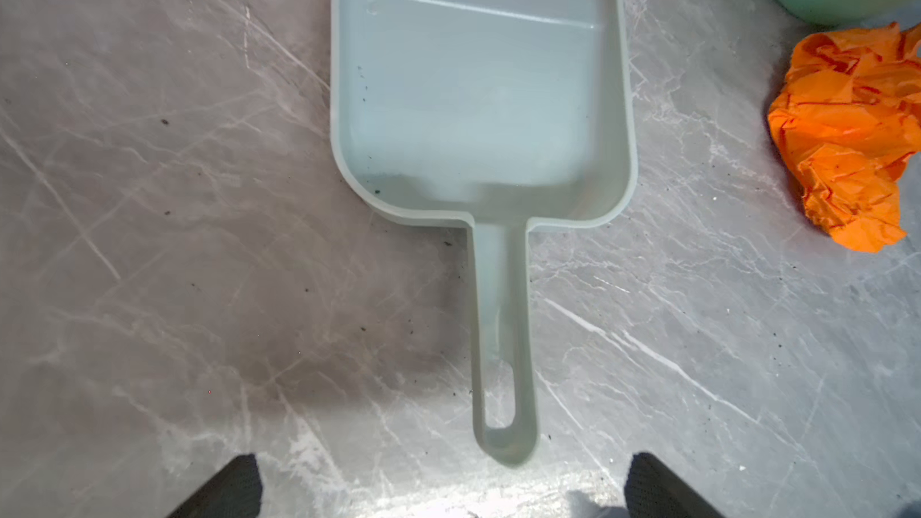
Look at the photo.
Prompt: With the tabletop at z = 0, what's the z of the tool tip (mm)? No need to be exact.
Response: 62mm

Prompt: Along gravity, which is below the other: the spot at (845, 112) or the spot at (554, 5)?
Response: the spot at (554, 5)

